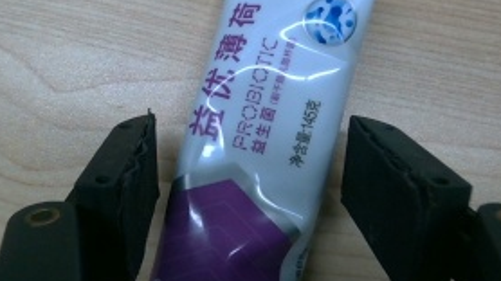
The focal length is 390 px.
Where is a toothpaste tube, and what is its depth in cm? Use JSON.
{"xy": [269, 105], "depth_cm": 9.6}
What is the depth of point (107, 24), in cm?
12.2
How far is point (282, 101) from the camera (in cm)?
9.6
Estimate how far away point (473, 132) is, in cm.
11.1
